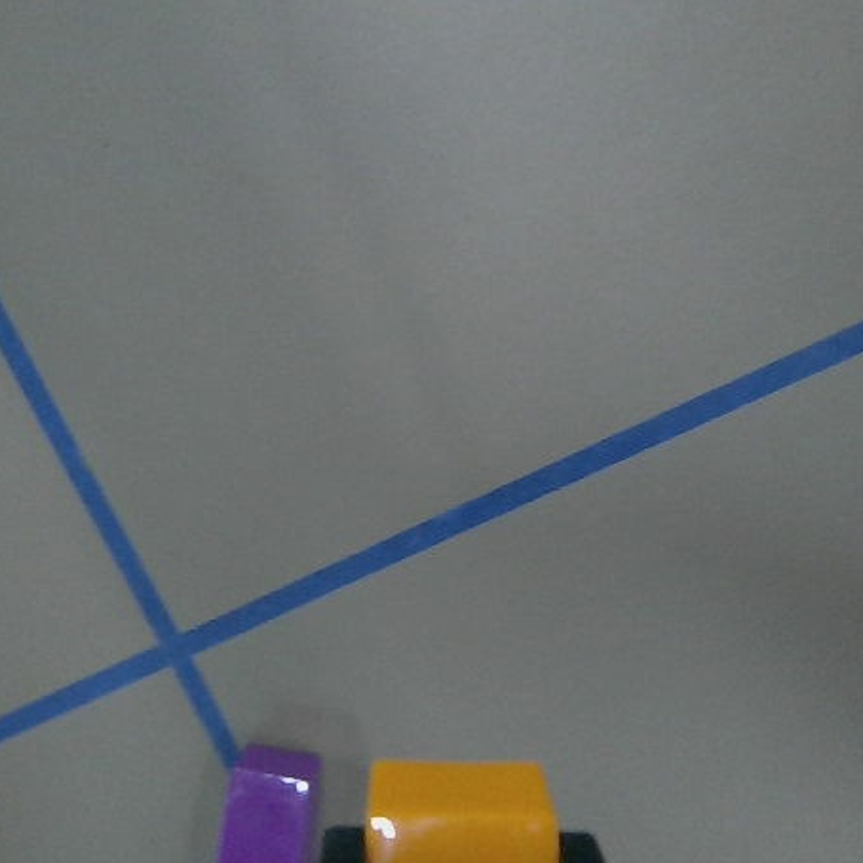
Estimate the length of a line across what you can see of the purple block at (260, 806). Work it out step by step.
Real size ≈ 3.4 cm
Edge pixels: (226, 801), (315, 815)
Apparent size = √((315 − 226)² + (815 − 801)²) = 90 px
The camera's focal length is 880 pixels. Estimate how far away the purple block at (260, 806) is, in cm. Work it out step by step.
Distance from the camera = focal length × real size ÷ apparent size = 880 × 3.4 ÷ 90 = 33.2 cm
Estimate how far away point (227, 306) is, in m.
0.337
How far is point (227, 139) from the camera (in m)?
0.330
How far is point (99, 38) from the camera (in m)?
0.334
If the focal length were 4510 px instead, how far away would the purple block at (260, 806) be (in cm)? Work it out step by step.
Distance from the camera = focal length × real size ÷ apparent size = 4510 × 3.4 ÷ 90 = 170.4 cm
